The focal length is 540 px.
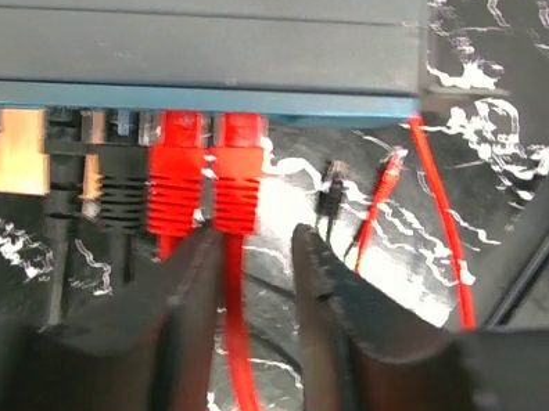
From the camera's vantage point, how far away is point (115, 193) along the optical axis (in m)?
0.13

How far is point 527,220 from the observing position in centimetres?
45.2

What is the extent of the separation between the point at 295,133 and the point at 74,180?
1.011 ft

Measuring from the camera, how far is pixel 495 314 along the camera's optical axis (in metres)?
0.45

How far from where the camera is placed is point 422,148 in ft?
1.43

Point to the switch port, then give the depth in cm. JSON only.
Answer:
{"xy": [237, 100], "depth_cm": 11.9}

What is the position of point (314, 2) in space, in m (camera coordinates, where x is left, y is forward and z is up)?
(-0.009, 0.117, 0.045)

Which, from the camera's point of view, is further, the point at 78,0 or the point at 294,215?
the point at 294,215

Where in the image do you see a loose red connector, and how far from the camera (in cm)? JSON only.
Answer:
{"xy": [388, 169], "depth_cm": 43.2}

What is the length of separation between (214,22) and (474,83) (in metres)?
0.38

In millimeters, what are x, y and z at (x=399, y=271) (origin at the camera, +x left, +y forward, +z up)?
(-100, 437, -52)

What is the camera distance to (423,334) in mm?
75

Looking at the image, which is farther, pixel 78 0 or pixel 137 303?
pixel 78 0

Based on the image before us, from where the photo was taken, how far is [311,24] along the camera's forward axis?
0.12 m

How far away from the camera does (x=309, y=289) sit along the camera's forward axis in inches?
3.95

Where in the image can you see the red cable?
(232, 334)

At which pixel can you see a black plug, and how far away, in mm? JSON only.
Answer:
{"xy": [121, 199], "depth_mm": 133}

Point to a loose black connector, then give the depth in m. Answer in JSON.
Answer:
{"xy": [333, 186], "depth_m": 0.430}

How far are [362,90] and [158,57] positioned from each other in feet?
0.15

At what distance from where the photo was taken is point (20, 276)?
16.04 inches

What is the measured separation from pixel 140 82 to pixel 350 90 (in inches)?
1.83

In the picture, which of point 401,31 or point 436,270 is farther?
point 436,270
